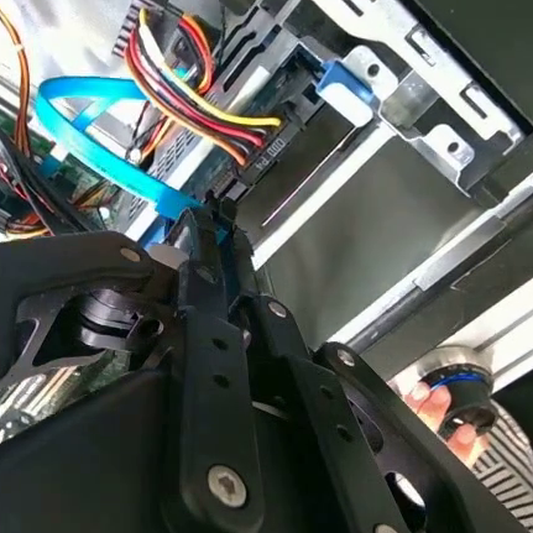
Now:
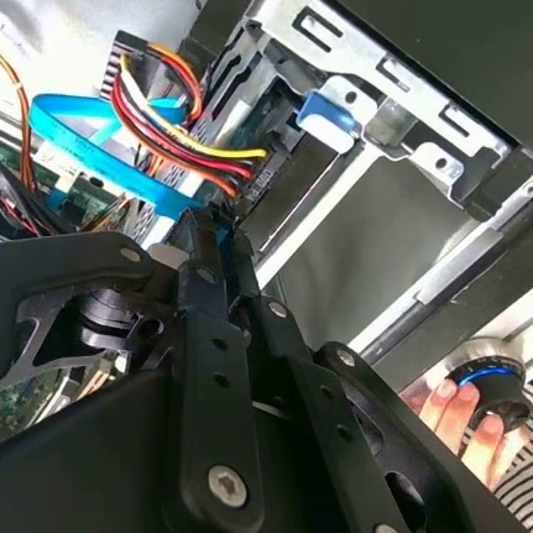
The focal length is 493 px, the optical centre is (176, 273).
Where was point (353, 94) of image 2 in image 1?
[375, 67]
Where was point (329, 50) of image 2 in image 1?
[361, 14]
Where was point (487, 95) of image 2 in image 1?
[511, 76]
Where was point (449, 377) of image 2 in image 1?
[423, 381]
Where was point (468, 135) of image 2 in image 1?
[485, 117]
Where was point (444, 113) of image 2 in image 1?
[465, 92]
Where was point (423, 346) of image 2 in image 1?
[418, 333]
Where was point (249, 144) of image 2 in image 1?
[262, 113]
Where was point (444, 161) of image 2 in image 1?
[456, 145]
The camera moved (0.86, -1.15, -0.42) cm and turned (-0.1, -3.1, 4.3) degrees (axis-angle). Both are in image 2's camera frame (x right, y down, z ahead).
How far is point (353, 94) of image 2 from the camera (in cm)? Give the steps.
In image 1: (375, 67)
Lens distortion: small
Corrected for the turn = (375, 67) rotated by (0.1, 3.1, -4.3) degrees = (390, 46)
Parallax in y = 46 − 94 = -48 px
Pixels from centre = 46 − 273 = -227 px
Depth = (focal length × move down − pixels from centre × move ahead) ÷ parallax = (493 × (-1.15) − (-227) × (-0.42)) ÷ (-48) = (-566.95 − 95.34) ÷ (-48) = -662.29 ÷ (-48) = 13.8 cm
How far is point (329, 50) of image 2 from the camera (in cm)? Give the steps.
In image 1: (361, 14)
Lens distortion: small
Corrected for the turn = (361, 14) rotated by (0.1, 3.1, -4.3) degrees = (372, -7)
Parallax in y = -7 − 50 = -57 px
Pixels from centre = -7 − 273 = -280 px
Depth = (focal length × move down − pixels from centre × move ahead) ÷ parallax = (493 × (-1.15) − (-280) × (-0.42)) ÷ (-57) = (-566.95 − 117.6) ÷ (-57) = -684.55 ÷ (-57) = 12.0 cm
